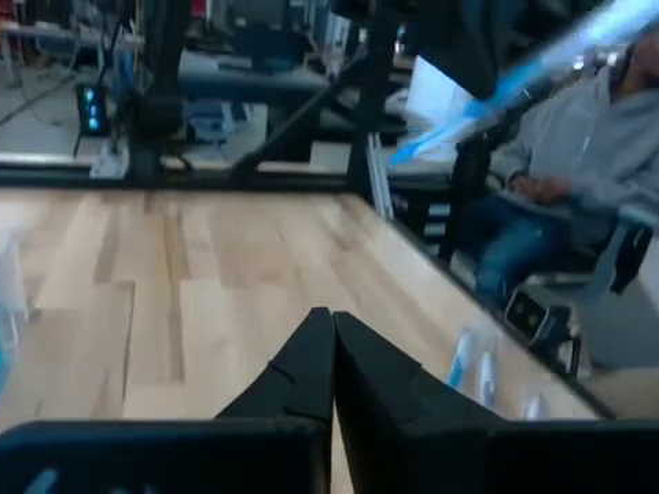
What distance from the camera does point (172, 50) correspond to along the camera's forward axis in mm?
588

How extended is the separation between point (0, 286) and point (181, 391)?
0.153m

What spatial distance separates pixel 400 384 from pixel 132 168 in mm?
653

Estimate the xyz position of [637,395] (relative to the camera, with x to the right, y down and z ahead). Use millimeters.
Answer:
(256, 125, 390)

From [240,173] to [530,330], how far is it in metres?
0.443

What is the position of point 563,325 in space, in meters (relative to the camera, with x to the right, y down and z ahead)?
(0.214, 0.073, 0.425)

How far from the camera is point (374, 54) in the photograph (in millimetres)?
709

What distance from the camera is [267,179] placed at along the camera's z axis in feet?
2.222

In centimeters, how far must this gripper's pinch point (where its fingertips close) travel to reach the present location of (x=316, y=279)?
35.1

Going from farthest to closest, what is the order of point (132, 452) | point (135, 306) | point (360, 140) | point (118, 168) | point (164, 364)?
point (360, 140)
point (118, 168)
point (135, 306)
point (164, 364)
point (132, 452)

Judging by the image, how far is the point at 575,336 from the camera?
0.431 meters

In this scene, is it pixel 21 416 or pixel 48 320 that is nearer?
pixel 21 416

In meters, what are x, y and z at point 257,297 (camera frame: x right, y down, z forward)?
(-0.068, 0.047, 0.411)

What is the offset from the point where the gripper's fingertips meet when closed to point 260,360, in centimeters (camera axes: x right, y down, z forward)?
(-5.4, 6.6, 22.5)

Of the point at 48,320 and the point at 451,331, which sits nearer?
the point at 48,320

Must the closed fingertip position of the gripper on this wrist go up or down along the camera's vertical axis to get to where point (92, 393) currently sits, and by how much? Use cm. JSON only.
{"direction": "down", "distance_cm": 7.6}

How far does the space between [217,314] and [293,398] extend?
0.327 m

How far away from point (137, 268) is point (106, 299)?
0.196 ft

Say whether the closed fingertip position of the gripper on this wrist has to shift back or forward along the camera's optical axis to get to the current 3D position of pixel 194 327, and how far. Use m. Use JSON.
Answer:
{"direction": "forward", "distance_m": 0.244}

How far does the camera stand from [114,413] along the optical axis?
0.879ft

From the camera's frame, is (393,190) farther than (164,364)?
Yes

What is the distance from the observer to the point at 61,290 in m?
0.365

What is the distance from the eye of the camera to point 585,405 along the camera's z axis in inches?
13.95

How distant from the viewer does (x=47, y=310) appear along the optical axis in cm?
33.7

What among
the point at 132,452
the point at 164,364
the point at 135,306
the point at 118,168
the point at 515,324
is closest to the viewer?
the point at 132,452

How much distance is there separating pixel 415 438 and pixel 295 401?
0.68 inches

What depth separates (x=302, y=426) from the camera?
0.035 metres
